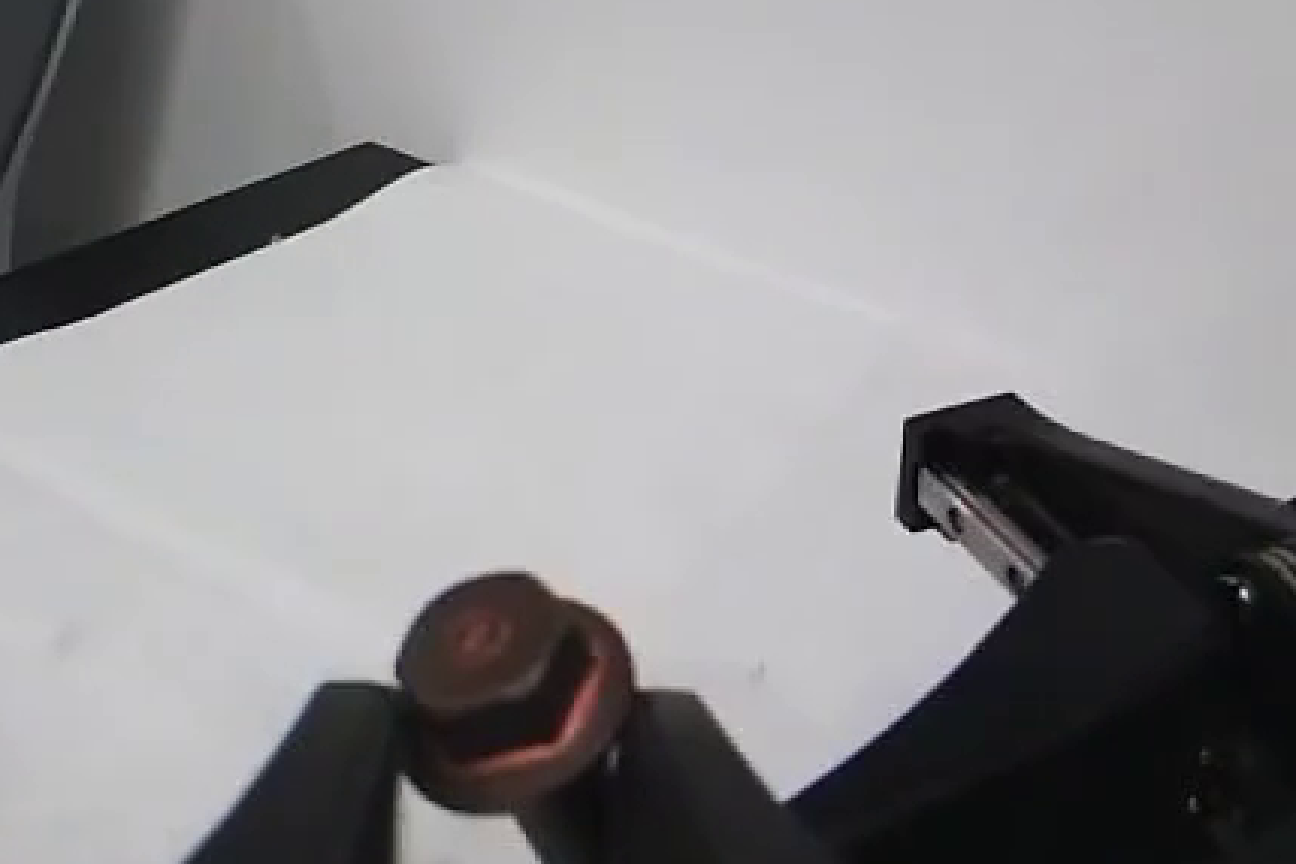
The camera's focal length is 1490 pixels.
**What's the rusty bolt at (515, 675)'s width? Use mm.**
17

